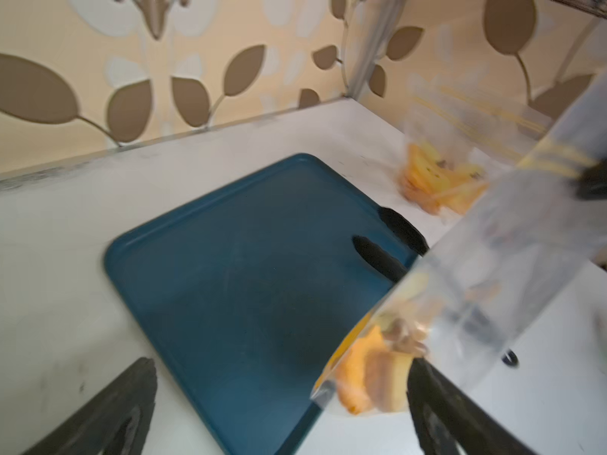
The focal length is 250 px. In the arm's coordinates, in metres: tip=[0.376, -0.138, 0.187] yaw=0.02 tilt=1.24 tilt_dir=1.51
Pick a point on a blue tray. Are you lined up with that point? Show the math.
Blue tray: pixel (244, 281)
Spot straight below the gripper: (234, 433)
Error right in the image: about -0.006 m (measured parallel to the ground, though from here the point appears right of the landing spot)
Error up in the image: about 0.132 m
Image right, in the arm's axes = (cos(yaw), sin(yaw)) = (cos(0.02), sin(0.02)) = (1.000, 0.020)
Image up, in the arm's axes = (-sin(yaw), cos(yaw)) = (-0.020, 1.000)
Move = error right * image right + error up * image up = -0.006 * (1.000, 0.020) + 0.132 * (-0.020, 1.000) = (-0.009, 0.132) m
New position = tip + move = (0.376, -0.138) + (-0.009, 0.132) = (0.367, -0.006) m
Length of the move = sqrt((-0.009)^2 + 0.132^2) = 0.132 m
Lined up (within 0.02 m)? 0.132 >= 0.02, so no
